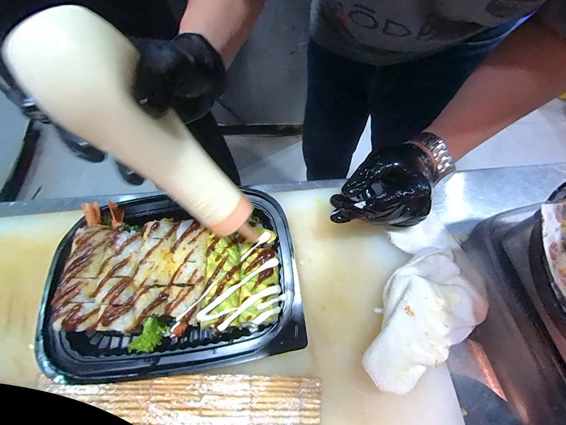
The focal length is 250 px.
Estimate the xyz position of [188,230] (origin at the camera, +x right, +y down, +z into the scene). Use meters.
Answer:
(-0.101, 0.020, 0.261)

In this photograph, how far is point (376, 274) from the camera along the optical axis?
28.0 centimetres

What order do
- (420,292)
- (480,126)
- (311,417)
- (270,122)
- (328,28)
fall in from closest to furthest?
1. (311,417)
2. (420,292)
3. (480,126)
4. (328,28)
5. (270,122)

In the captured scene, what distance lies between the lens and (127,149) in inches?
6.16

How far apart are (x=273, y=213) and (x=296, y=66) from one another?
0.89 meters

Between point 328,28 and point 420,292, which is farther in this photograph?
point 328,28

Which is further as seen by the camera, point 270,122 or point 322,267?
point 270,122

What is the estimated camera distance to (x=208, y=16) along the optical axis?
0.26m

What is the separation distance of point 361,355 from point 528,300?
19.8cm

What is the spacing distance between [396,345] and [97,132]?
0.29m

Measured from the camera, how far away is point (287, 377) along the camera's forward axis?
23.8 centimetres

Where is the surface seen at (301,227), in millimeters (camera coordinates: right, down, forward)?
(22, 18, 304)

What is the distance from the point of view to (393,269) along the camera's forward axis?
0.915 feet

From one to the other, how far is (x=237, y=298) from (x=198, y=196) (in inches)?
4.24

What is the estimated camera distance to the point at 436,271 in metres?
0.27

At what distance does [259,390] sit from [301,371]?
44 mm

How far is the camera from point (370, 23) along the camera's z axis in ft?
1.04

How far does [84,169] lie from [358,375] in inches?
64.38

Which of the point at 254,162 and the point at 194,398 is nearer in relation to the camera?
the point at 194,398

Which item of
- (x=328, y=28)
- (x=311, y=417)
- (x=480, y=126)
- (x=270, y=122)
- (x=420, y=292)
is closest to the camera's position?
(x=311, y=417)

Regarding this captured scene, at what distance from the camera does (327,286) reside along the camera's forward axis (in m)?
0.28

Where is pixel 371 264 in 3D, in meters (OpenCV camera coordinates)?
(0.102, 0.060, 0.283)

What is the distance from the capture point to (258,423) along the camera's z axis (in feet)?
0.73
